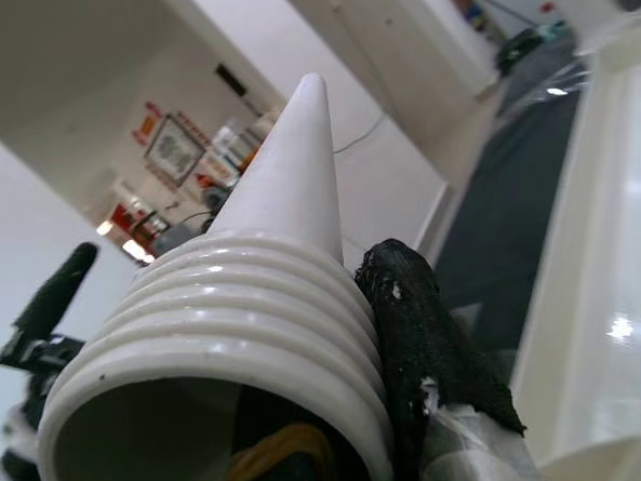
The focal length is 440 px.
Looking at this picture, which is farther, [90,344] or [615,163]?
[615,163]

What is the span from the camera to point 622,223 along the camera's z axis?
0.254 m

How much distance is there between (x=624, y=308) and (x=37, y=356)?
32.6cm

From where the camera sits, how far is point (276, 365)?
54 mm

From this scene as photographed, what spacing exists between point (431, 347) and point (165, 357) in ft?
0.118

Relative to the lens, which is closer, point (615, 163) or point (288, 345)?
point (288, 345)

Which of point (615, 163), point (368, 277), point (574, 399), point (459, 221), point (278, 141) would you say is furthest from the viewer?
point (459, 221)

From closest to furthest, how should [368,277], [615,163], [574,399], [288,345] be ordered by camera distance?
[288,345], [368,277], [574,399], [615,163]

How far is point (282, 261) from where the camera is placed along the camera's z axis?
0.066 m

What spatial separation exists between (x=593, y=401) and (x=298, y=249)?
7.20 inches

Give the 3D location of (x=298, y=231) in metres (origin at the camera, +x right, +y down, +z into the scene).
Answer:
(-0.004, -0.002, 0.087)

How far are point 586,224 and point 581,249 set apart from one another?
0.074ft

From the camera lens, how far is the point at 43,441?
6.0cm

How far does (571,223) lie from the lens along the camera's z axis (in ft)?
0.887

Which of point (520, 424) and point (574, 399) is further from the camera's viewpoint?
point (574, 399)

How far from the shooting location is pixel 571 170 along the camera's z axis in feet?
1.005

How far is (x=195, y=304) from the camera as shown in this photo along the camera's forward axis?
60 mm

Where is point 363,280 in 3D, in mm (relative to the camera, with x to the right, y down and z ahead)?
(8, 8, 83)

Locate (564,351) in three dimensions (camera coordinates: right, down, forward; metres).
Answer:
(0.121, 0.055, 0.215)

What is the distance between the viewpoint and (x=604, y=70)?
403mm

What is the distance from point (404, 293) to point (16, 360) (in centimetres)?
27.8

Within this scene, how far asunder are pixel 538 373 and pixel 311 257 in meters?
0.183

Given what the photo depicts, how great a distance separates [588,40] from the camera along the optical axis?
17.12 inches
